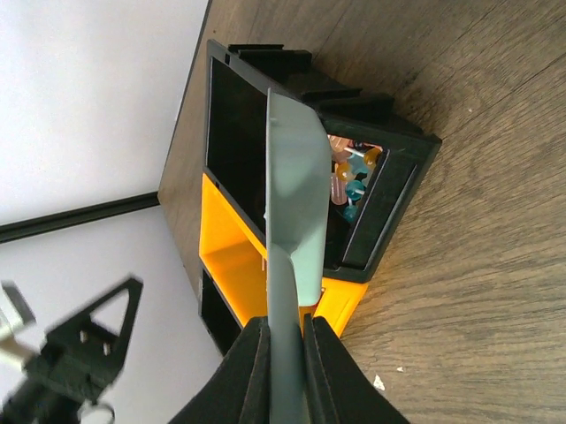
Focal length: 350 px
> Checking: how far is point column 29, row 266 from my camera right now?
~718 millimeters
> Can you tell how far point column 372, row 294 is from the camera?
~298 millimeters
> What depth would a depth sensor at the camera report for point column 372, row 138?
~178 millimeters
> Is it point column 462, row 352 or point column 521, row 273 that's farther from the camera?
point column 462, row 352
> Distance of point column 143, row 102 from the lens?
~554 millimeters
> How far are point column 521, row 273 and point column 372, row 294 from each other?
~125 millimeters
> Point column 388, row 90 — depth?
~234 millimeters
